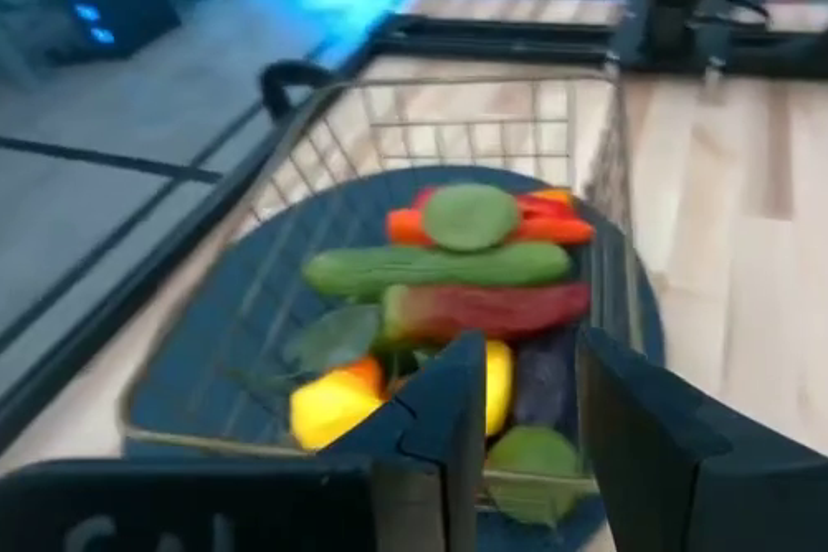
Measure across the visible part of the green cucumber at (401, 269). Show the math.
True size ≈ 16.9 cm
Opposite edges: (304, 276), (570, 259)
Size in pixels = √((570 - 304)² + (276 - 259)²) = 267 px
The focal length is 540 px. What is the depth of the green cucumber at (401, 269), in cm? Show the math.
Depth = focal length × true size / size in pixels = 540 × 16.9 / 267 = 34.2 cm
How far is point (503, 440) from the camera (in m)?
0.289
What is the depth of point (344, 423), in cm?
25.9
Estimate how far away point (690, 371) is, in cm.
34.7
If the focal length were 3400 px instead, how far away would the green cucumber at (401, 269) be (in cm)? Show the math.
Depth = focal length × true size / size in pixels = 3400 × 16.9 / 267 = 215.2 cm
